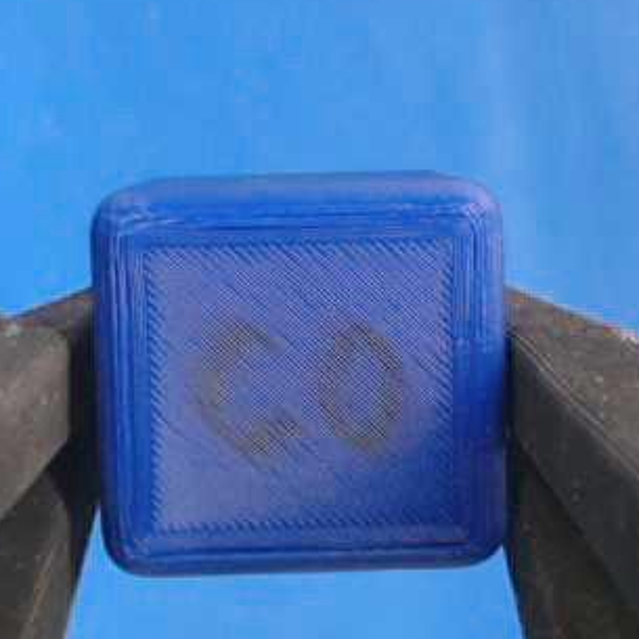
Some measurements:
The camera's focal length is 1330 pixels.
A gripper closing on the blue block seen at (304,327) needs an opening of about 40 millimeters.
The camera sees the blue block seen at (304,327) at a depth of 130 millimeters.
